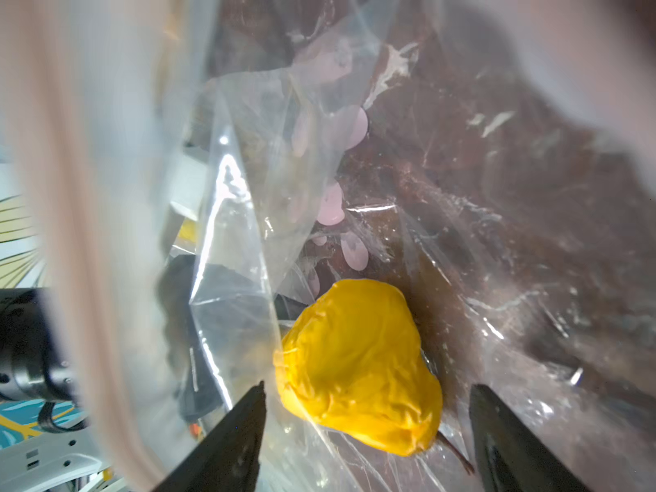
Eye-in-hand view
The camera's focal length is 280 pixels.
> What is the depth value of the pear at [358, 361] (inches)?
4.6
